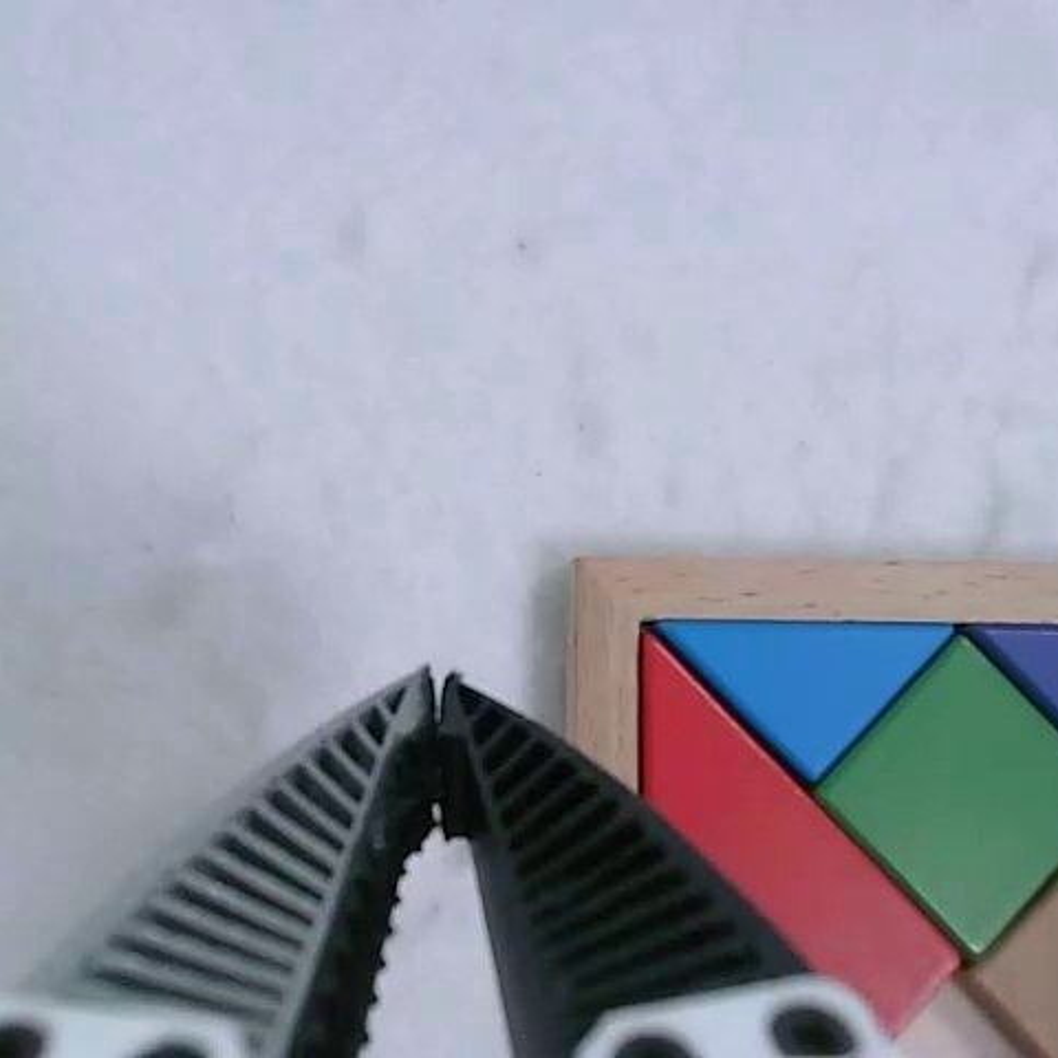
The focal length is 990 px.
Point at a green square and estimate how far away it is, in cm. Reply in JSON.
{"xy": [964, 792], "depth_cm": 14.9}
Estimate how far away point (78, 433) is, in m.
0.16
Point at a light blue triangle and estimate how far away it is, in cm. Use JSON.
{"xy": [807, 682], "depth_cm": 15.0}
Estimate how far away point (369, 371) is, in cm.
16.2
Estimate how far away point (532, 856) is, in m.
0.09
